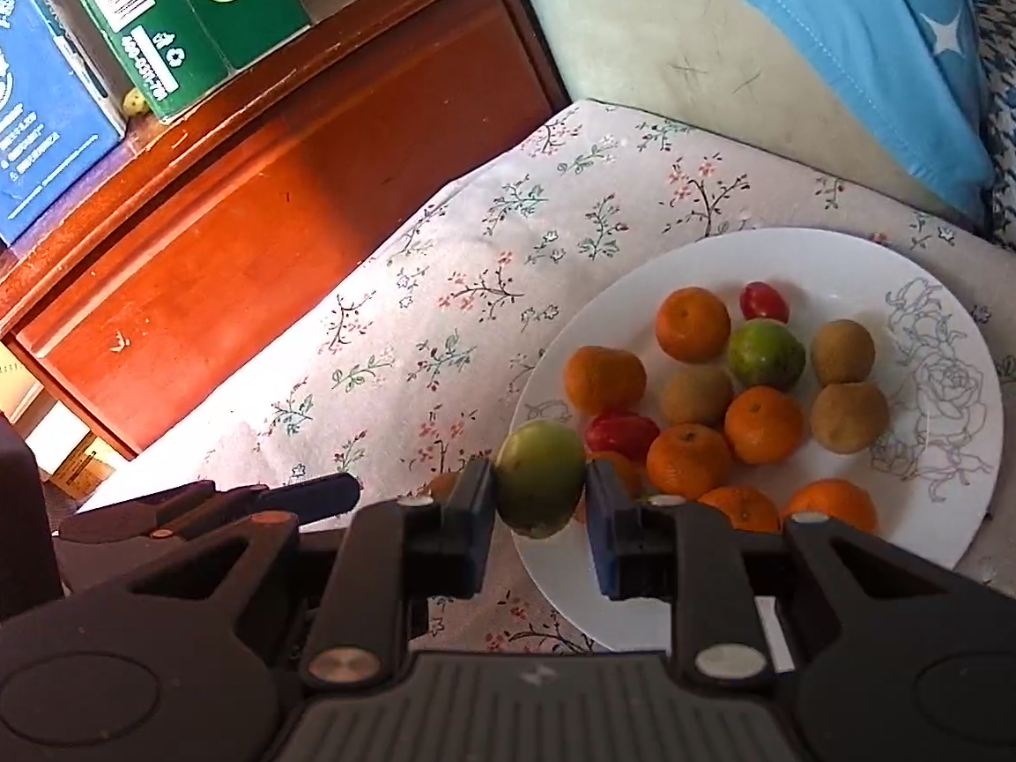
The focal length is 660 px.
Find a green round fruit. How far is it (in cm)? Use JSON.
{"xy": [537, 463], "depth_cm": 12.6}
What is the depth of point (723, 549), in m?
0.081
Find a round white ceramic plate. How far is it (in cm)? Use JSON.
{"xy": [930, 474], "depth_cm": 19.6}
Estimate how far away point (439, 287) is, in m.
0.411
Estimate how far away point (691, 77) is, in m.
0.374
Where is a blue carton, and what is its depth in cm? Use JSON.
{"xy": [18, 64], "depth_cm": 34.6}
